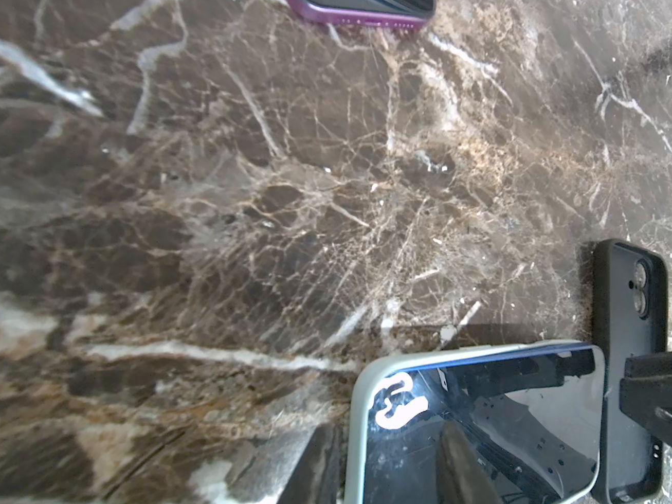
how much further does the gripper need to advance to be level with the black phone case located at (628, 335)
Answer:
I'd say 4.7 inches.
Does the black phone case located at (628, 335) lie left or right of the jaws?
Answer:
Pretty sure it's right.
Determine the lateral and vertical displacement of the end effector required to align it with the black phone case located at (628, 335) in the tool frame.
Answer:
The gripper should go 6.5 inches right and 2.5 inches down.
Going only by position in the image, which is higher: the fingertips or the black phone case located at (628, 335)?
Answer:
In the image, the black phone case located at (628, 335) appears higher than the fingertips.
